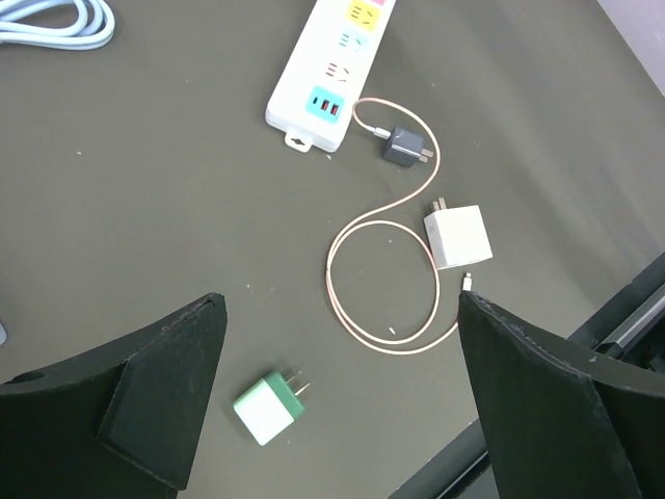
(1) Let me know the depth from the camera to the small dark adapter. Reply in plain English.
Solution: It's 41.4 centimeters away.
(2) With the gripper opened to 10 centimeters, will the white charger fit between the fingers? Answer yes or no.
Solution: Yes
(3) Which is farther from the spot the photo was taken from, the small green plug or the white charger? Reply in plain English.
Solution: The white charger is more distant.
